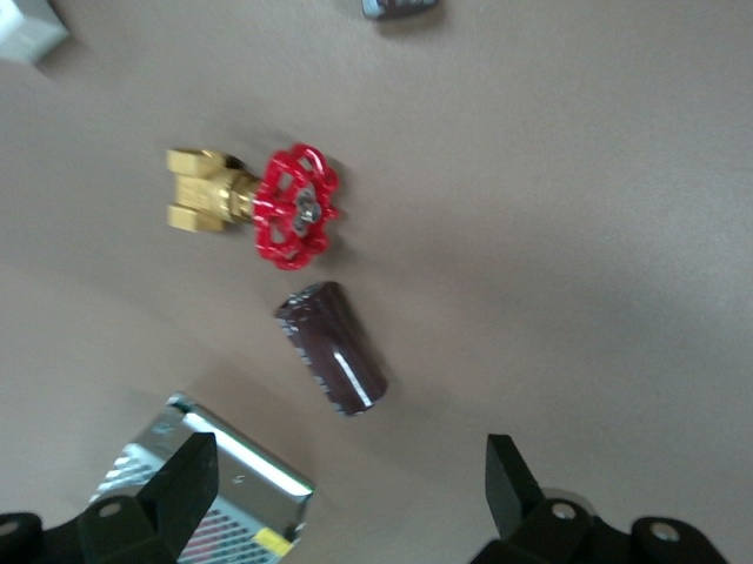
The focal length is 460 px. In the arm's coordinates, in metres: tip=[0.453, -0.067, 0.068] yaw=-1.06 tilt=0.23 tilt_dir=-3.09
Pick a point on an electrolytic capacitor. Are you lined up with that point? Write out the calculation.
Electrolytic capacitor: pixel (334, 349)
Where the gripper would land: (370, 383)
Gap right in the image ≈ -0.016 m
Gap up in the image ≈ 0.019 m
Image right, in the arm's axes = (cos(yaw), sin(yaw)) = (cos(-1.06), sin(-1.06)) = (0.489, -0.872)
Image up, in the arm's axes = (-sin(yaw), cos(yaw)) = (0.872, 0.489)
Move = gap right × image right + gap up × image up = -0.016 × (0.489, -0.872) + 0.019 × (0.872, 0.489) = (0.009, 0.023) m
Goal = tip + move = (0.453, -0.067) + (0.009, 0.023) = (0.462, -0.044) m
Distance to move = √(0.009² + 0.023²) = 0.025 m
Lined up (within 0.02 m)? 0.025 ≥ 0.02, so no
